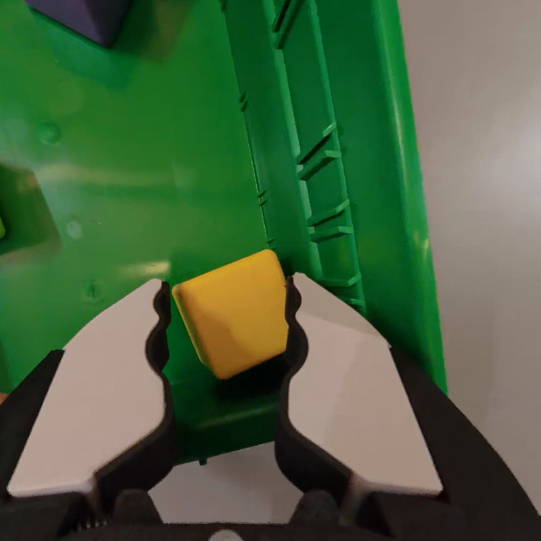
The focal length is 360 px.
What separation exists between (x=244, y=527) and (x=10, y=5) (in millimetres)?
224

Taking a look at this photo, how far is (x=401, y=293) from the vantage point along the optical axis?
0.099m

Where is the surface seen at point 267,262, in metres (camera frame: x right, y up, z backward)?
(-0.002, 0.002, -0.145)

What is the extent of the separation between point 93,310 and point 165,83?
11.5 cm

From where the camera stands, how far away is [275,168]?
0.525 ft

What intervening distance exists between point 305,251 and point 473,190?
0.125m

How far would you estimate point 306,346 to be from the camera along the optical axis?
0.309 ft

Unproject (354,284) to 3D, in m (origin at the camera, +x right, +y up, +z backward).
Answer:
(0.026, -0.006, -0.118)

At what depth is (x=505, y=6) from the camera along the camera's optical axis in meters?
0.222

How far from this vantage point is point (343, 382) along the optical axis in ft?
0.272

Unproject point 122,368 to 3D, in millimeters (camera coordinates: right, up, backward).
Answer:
(-36, -24, -81)

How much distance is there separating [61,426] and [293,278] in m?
0.083

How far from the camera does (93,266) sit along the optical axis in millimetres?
167

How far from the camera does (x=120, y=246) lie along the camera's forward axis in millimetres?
170

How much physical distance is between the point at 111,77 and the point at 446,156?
177 millimetres

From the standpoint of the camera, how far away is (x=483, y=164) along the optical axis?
8.59 inches

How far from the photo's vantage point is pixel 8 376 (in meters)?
0.155

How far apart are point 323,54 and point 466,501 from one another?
4.59 inches
